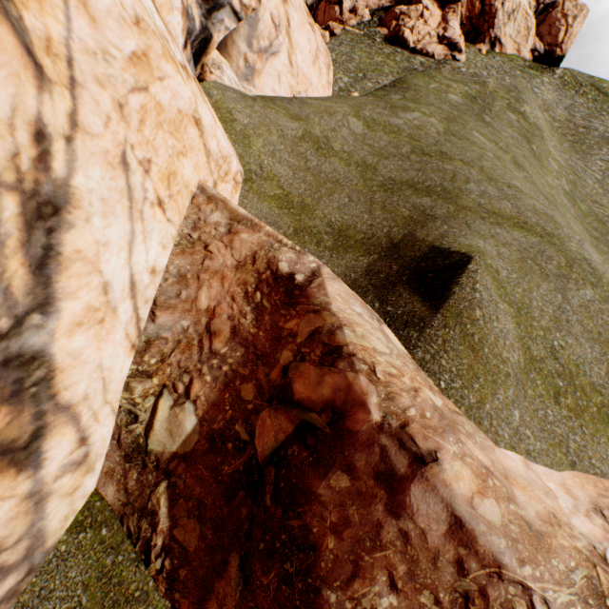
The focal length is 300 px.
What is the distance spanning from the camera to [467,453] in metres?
3.68

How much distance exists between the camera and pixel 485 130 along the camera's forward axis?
1694 centimetres

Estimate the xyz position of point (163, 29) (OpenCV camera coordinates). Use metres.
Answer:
(-2.78, -5.42, 6.00)

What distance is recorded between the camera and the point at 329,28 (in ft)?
154

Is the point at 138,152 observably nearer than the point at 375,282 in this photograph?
Yes

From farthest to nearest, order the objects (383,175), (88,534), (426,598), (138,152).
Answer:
(383,175) → (138,152) → (88,534) → (426,598)

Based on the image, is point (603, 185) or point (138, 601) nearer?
point (138, 601)

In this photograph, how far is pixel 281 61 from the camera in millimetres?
15102

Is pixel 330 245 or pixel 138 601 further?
pixel 330 245

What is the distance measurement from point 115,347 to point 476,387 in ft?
19.0

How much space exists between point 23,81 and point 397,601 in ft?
19.6

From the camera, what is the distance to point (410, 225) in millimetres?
8305

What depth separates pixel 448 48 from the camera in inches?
1826

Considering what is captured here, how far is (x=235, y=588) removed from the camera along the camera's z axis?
10.9ft

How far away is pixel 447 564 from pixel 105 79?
6881 millimetres

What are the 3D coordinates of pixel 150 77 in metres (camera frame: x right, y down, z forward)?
(-2.49, -3.68, 4.94)

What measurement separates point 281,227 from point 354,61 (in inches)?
1792

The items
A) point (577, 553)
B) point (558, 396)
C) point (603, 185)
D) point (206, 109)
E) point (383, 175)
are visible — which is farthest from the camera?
point (603, 185)

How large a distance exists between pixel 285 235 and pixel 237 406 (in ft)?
16.2

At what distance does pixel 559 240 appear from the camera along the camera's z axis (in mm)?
8445

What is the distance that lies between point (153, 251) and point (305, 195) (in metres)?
5.44

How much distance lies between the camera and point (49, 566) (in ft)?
12.1

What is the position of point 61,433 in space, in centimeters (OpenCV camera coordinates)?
(-302, 160, 378)
